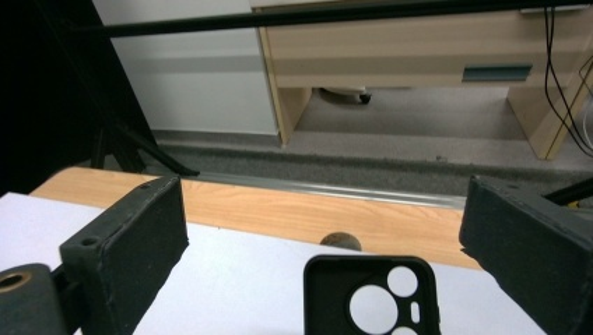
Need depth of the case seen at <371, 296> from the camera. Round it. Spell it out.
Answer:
twenty-eight centimetres
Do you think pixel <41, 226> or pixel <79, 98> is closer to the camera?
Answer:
pixel <41, 226>
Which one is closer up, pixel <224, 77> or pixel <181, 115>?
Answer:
pixel <224, 77>
